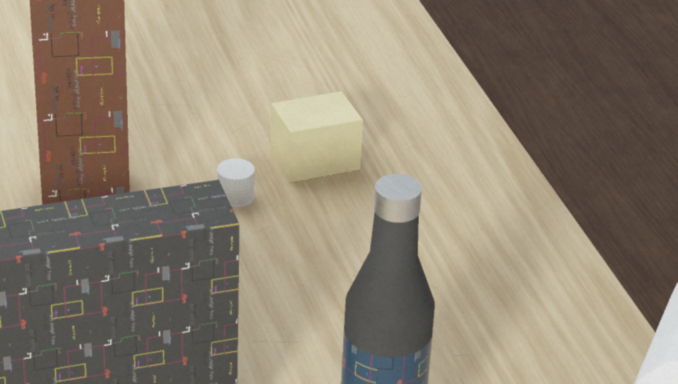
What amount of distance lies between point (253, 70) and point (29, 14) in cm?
24.2

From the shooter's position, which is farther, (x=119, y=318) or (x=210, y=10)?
(x=210, y=10)

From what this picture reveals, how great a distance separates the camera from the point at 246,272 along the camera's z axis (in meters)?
1.470

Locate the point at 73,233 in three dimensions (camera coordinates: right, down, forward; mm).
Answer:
(-172, 27, 1183)

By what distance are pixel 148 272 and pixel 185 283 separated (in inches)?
1.12

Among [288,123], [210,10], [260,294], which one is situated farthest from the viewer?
[210,10]

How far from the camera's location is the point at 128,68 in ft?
5.655

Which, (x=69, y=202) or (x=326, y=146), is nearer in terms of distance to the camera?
(x=69, y=202)

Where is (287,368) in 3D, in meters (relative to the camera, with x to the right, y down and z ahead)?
(-0.039, 0.132, 1.374)

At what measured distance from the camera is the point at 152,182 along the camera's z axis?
1570 millimetres

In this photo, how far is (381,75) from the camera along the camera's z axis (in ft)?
5.683

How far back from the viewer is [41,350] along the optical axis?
120.8 centimetres

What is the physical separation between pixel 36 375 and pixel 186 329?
10.4cm

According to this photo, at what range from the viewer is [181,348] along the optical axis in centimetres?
124.4

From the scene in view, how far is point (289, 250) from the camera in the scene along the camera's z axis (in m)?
1.497

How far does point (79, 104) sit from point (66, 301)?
0.982ft

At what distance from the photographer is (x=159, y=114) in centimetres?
165.9
